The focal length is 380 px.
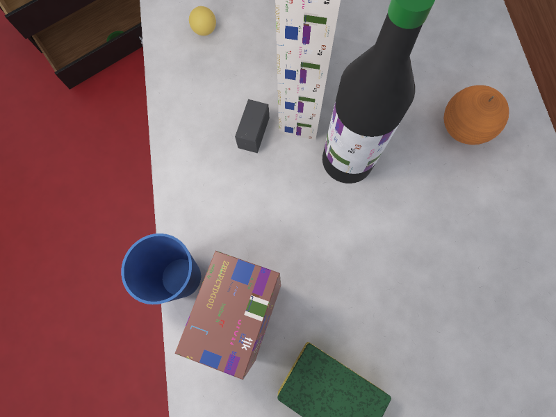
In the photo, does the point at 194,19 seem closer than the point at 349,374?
No

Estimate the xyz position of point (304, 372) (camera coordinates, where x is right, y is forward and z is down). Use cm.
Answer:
(3.2, 45.6, 19.5)

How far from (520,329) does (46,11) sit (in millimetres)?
1681

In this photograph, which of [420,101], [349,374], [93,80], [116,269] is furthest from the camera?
[93,80]

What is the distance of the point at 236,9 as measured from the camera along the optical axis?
25.34 inches

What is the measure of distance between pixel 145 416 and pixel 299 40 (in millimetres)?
1346

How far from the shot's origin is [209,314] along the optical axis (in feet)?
1.172

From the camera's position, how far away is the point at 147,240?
17.23 inches

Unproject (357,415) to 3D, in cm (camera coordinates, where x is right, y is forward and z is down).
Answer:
(9.2, 44.2, 23.9)

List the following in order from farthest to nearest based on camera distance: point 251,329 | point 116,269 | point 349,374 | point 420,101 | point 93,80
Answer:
point 93,80 → point 116,269 → point 420,101 → point 349,374 → point 251,329

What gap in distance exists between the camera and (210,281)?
1.199 feet

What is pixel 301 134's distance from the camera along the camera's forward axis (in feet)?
1.862

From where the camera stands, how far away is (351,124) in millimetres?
402

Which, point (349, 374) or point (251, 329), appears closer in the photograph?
point (251, 329)

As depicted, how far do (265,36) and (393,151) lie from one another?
0.925 feet

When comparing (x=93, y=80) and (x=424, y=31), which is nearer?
(x=424, y=31)

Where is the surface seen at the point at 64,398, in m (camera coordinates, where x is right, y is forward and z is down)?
(-0.730, 1.312, 0.651)

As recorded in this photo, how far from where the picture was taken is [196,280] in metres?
0.477

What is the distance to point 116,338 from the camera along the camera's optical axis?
4.470ft

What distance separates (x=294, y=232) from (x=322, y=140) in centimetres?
14.9

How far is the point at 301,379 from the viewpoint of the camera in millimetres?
453

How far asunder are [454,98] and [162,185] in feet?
1.415

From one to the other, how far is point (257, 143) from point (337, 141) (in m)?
0.136
